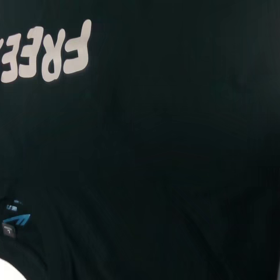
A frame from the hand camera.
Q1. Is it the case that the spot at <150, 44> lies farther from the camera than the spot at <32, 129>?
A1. no

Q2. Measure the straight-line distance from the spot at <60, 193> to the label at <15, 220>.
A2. approximately 7.2 centimeters

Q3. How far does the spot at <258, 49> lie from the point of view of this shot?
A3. approximately 20.9 centimeters

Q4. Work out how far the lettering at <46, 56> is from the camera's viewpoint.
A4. approximately 35.4 centimeters

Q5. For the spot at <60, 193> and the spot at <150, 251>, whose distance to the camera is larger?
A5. the spot at <60, 193>

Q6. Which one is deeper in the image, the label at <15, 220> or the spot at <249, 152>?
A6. the label at <15, 220>

